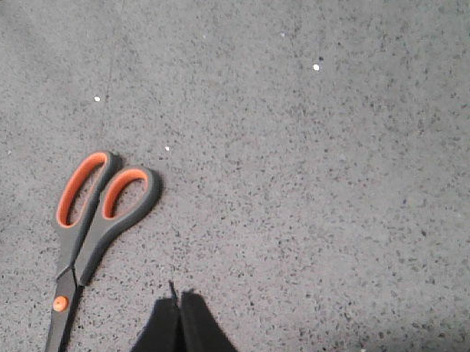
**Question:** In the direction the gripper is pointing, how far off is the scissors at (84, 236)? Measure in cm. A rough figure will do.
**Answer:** That'd be 18 centimetres.

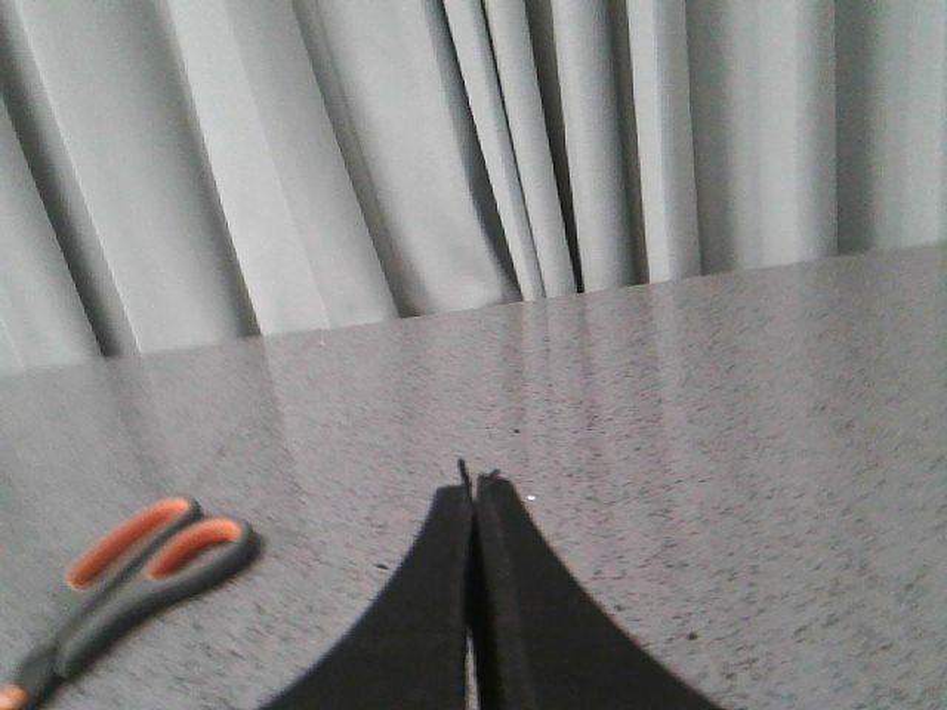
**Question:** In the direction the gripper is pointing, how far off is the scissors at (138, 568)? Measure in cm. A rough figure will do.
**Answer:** That'd be 16 centimetres.

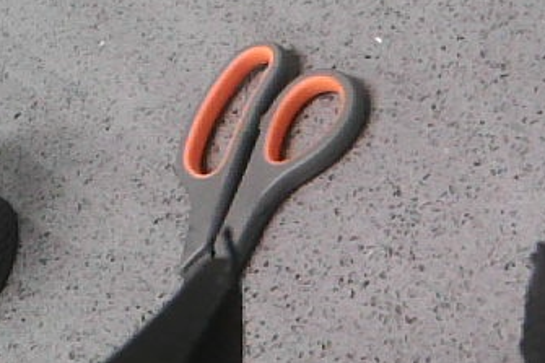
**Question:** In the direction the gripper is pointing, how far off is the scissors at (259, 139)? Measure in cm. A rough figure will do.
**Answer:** That'd be 20 centimetres.

